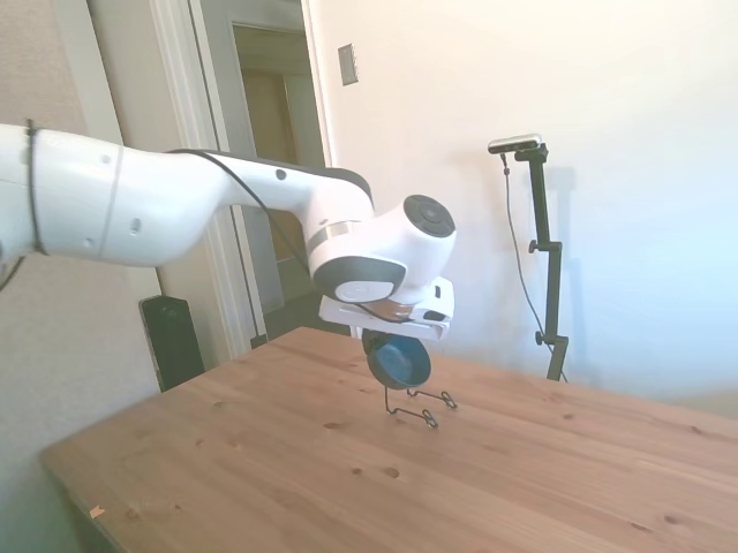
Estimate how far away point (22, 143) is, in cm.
35.6
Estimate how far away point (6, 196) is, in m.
0.35
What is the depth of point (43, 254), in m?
0.38
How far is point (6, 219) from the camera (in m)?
0.35
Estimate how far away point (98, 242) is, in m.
0.39
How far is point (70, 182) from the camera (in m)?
0.36
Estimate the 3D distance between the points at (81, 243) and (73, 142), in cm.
8.5
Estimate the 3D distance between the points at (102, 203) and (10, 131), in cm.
8.7
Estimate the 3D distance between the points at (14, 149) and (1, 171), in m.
0.02
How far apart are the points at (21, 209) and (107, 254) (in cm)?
7.0
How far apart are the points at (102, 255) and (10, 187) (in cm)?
8.2
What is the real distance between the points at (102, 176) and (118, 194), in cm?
1.8
